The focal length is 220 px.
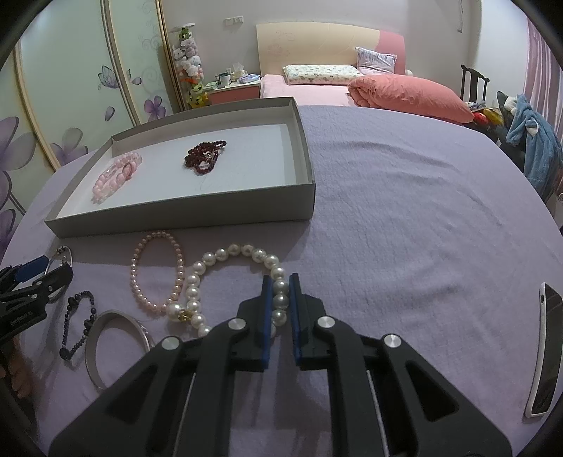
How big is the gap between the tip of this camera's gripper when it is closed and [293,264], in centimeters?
1.7

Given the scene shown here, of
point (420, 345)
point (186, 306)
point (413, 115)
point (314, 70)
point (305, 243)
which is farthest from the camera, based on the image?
point (314, 70)

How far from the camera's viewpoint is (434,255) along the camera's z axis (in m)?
0.130

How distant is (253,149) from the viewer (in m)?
0.227

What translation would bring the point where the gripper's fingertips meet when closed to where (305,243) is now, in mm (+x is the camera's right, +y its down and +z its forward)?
(15, -27, 16)

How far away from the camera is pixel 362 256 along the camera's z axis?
13.6cm

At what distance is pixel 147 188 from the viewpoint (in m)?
0.201

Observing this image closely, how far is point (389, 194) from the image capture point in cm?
17.1

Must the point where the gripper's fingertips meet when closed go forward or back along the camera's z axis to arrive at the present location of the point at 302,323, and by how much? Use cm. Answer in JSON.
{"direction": "back", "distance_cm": 4.9}

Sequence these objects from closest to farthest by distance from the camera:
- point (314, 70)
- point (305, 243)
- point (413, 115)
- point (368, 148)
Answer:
point (305, 243), point (368, 148), point (413, 115), point (314, 70)

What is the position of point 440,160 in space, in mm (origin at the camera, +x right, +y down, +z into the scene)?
(201, -87, 208)

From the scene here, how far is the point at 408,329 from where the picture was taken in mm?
101

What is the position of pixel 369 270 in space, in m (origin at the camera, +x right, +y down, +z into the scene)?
(0.057, 0.026, 0.129)

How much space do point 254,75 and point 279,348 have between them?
205.3 cm

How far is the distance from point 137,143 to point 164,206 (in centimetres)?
24.5

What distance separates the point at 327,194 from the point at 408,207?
0.237ft

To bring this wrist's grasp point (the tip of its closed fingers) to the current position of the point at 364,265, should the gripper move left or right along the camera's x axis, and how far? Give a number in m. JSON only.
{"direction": "right", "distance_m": 0.053}

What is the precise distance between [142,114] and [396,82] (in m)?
1.672

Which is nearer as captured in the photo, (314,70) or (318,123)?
(318,123)

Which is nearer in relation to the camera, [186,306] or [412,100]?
[186,306]

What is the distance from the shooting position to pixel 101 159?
25.3cm

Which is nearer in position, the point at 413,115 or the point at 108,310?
the point at 108,310

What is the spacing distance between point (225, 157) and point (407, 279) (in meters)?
0.206

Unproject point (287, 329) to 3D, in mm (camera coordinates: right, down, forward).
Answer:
(4, 55, 110)

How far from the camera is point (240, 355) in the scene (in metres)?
0.065

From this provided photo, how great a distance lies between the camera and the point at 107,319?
0.358 feet

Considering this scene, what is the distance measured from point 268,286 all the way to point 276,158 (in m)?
0.143
